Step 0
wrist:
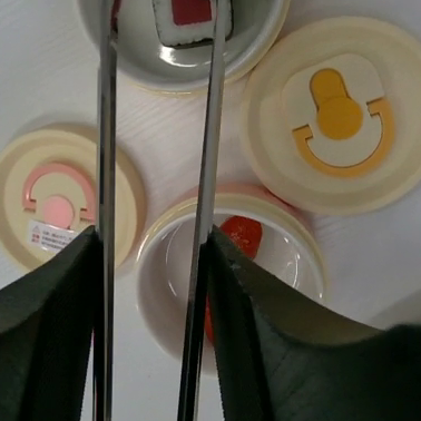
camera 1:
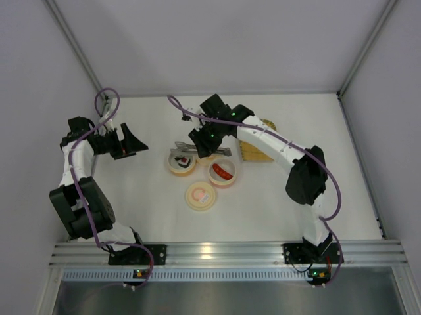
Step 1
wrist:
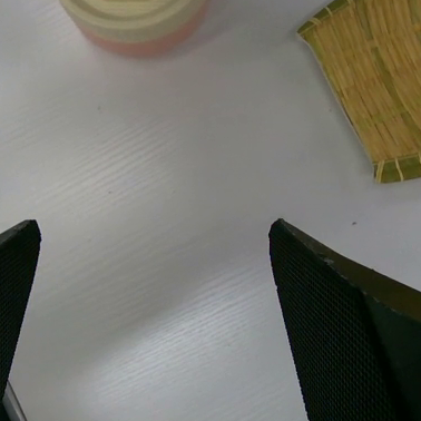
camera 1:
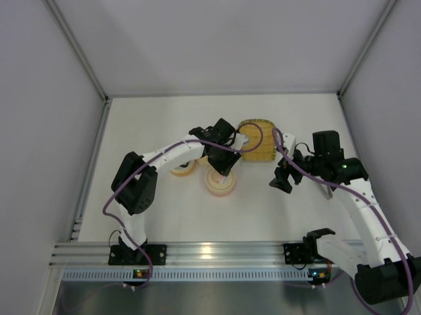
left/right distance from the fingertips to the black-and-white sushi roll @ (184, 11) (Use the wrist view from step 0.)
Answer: Right: 0.016 m.
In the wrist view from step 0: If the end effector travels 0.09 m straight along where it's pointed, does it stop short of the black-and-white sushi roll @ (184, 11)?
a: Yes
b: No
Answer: a
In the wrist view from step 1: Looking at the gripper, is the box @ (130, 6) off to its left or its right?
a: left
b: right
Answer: a
